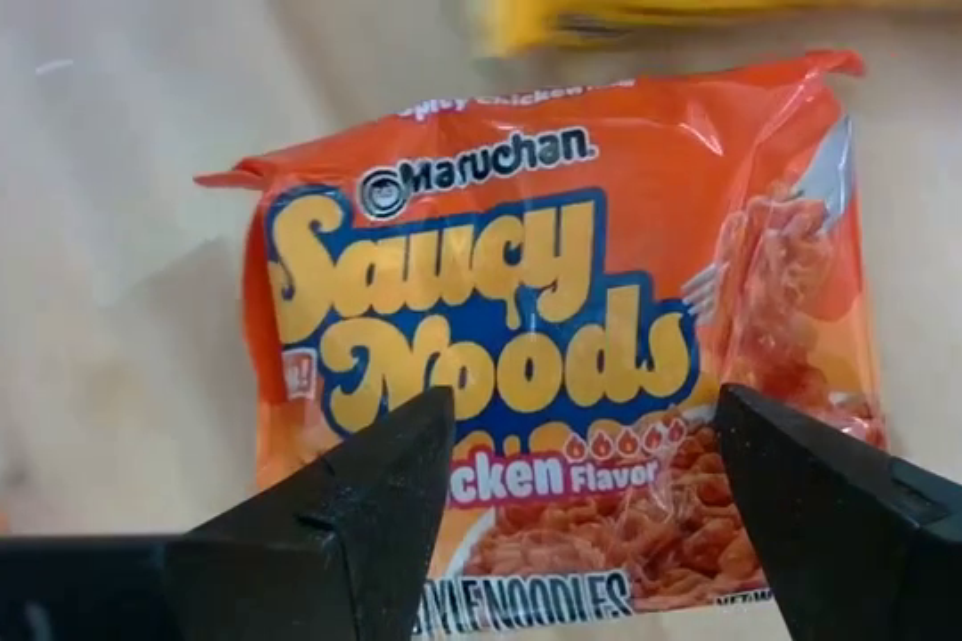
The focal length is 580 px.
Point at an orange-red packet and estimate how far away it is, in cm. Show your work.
Location: (570, 250)
Edge pixels: (258, 391), (868, 316)
Apparent span = sqrt((868 - 258)**2 + (391 - 316)**2) = 615 px
Actual span ~ 12.3 cm
Distance from the camera = focal length * actual span / apparent span = 580 * 12.3 / 615 = 11.6 cm
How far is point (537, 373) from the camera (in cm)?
11.0
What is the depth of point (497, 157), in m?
0.113
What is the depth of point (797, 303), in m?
0.108
